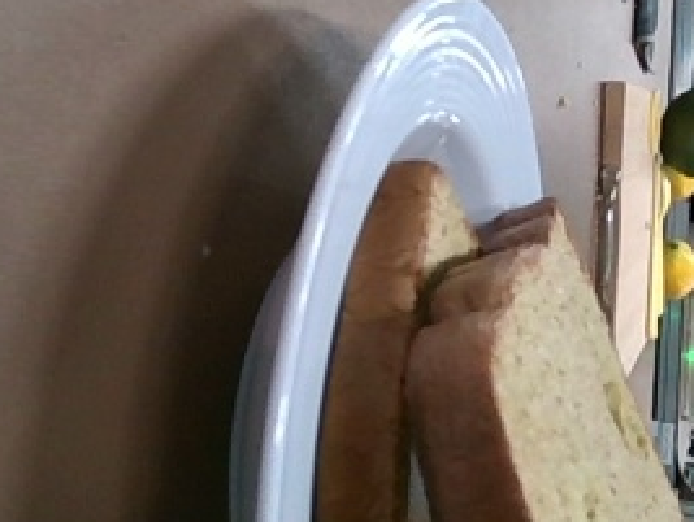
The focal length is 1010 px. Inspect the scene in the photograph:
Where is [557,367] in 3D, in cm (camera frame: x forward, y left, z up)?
(23.0, -4.9, -2.5)

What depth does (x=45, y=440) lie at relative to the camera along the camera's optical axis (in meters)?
0.161

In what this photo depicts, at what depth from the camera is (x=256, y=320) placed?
22.2cm

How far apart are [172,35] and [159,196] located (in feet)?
0.096

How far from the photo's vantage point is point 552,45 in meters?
0.527

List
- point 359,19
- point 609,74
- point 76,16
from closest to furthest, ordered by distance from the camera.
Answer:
point 76,16, point 359,19, point 609,74

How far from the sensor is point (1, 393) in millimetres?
151

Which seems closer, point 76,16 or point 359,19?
point 76,16

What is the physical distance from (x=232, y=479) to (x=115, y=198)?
0.070m

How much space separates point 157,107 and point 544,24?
356 millimetres

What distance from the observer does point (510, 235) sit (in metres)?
0.275

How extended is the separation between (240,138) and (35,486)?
0.279ft

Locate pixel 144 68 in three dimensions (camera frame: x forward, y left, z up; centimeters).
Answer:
(18.1, 3.5, 3.3)

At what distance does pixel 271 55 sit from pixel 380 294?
0.058 metres

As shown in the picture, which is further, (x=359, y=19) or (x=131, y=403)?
(x=359, y=19)

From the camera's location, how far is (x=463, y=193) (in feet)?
0.920

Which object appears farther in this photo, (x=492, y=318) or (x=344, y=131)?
(x=492, y=318)

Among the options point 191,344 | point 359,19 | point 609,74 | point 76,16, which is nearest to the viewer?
point 76,16

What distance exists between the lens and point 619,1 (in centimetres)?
76.3

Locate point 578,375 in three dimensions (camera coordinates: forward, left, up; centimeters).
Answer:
(24.2, -5.7, -2.8)

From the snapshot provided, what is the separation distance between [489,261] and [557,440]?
0.046 metres

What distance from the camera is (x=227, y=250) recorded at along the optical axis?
0.210 metres

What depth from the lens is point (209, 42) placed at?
200 millimetres
